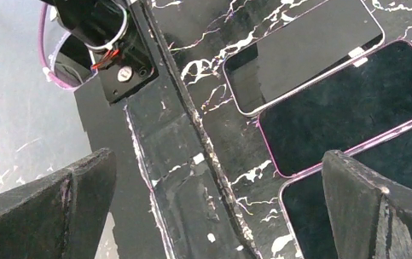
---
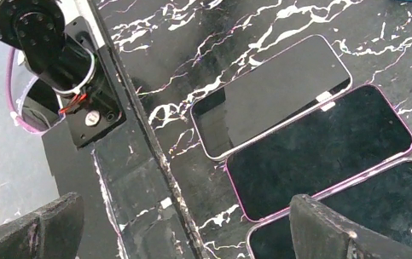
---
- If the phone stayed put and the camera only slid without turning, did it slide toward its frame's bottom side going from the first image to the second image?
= no
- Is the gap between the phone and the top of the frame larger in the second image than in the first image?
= yes
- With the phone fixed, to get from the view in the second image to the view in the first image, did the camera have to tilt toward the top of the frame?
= no
